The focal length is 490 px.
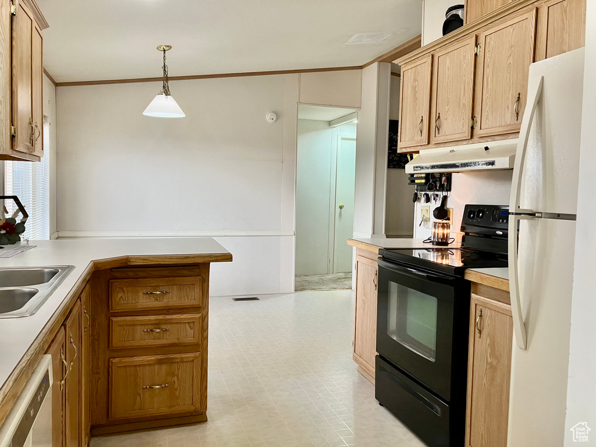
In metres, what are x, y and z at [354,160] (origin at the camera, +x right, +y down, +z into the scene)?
(0.84, -0.93, 7.25)

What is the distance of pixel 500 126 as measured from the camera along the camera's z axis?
250 cm

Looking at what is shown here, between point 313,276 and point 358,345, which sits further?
point 313,276

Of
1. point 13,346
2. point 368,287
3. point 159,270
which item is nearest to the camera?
point 13,346

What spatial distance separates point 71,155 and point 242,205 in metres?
1.84

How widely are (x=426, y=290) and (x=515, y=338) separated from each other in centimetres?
63

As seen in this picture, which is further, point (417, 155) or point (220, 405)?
point (417, 155)

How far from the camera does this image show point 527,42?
2322mm

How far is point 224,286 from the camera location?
5.53 m

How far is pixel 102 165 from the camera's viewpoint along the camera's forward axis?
16.7 feet

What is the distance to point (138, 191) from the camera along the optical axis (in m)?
5.20

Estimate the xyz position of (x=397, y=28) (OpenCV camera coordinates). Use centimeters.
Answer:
(85, -166, 417)

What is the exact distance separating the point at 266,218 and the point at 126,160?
1639 mm

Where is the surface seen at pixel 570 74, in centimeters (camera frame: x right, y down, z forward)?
(84, -46, 150)

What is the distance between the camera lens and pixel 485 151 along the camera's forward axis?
8.44 ft

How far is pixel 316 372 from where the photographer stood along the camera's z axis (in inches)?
129

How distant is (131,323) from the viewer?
2.38 m

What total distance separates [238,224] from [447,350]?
3.65m

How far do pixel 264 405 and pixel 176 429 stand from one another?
52cm

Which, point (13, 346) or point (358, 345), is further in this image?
point (358, 345)

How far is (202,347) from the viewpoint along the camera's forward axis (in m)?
2.49

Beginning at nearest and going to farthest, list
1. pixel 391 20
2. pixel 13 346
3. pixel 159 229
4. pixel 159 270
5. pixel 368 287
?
pixel 13 346, pixel 159 270, pixel 368 287, pixel 391 20, pixel 159 229

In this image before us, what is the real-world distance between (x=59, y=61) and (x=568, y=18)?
3772 mm
